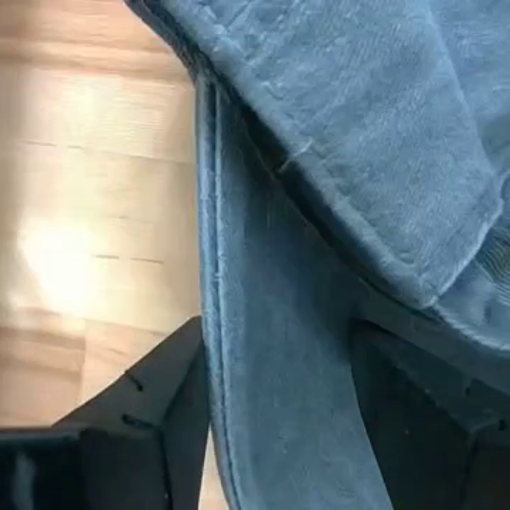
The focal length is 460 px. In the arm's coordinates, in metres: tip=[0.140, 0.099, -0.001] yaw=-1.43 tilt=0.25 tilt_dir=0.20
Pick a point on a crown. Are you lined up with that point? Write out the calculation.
Crown: pixel (429, 128)
Going straight down, the gripper lands at: (289, 339)
Error right in the picture ≈ 0.027 m
Error up in the picture ≈ 0.047 m
Picture right, in the arm's axes = (cos(yaw), sin(yaw)) = (cos(-1.43), sin(-1.43)) = (0.140, -0.990)
Picture up, in the arm's axes = (-sin(yaw), cos(yaw)) = (0.990, 0.140)
Move = error right · picture right + error up · picture up = 0.027 · (0.140, -0.990) + 0.047 · (0.990, 0.140) = (0.050, -0.020) m
Goal = tip + move = (0.140, 0.099) + (0.050, -0.020) = (0.190, 0.079) m
Distance to move = √(0.050² + (-0.020)²) = 0.054 m
Lined up (within 0.02 m)? 0.054 ≥ 0.02, so no
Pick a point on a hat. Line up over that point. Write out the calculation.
Hat: pixel (272, 353)
Going straight down, the gripper lands at: (289, 339)
Error right in the picture ≈ -0.004 m
Error up in the picture ≈ -0.001 m
Picture right, in the arm's axes = (cos(yaw), sin(yaw)) = (cos(-1.43), sin(-1.43)) = (0.140, -0.990)
Picture up, in the arm's axes = (-sin(yaw), cos(yaw)) = (0.990, 0.140)
Move = error right · picture right + error up · picture up = -0.004 · (0.140, -0.990) + (-0.001) · (0.990, 0.140) = (-0.002, 0.004) m
Goal = tip + move = (0.140, 0.099) + (-0.002, 0.004) = (0.138, 0.103) m
Distance to move = √((-0.002)² + 0.004²) = 0.004 m
Already lined up (within 0.02 m)? 0.004 < 0.02, so yes
